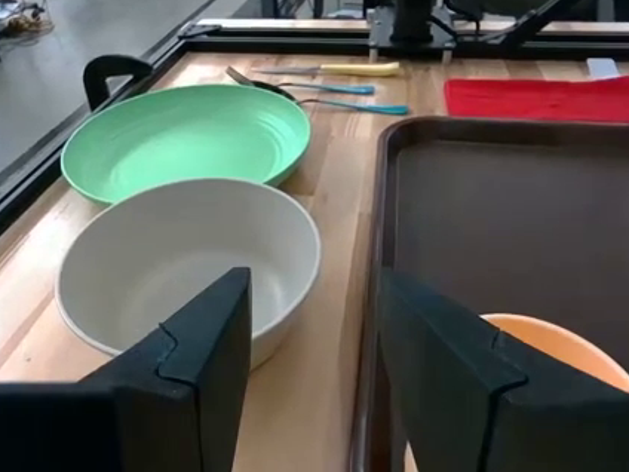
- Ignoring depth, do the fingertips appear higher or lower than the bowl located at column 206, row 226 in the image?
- Lower.
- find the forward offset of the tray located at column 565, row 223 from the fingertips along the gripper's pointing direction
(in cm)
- 28.7 cm.
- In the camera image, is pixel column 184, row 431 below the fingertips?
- Yes.
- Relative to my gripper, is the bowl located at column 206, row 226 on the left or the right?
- Left.
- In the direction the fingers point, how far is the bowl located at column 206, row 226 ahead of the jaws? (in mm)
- 266 mm.
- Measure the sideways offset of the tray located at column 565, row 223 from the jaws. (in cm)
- Right by 23.7 cm.
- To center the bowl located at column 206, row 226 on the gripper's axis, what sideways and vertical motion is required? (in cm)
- Left by 6.9 cm; down by 9.0 cm.
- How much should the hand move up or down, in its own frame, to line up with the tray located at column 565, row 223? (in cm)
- Down by 9.6 cm.
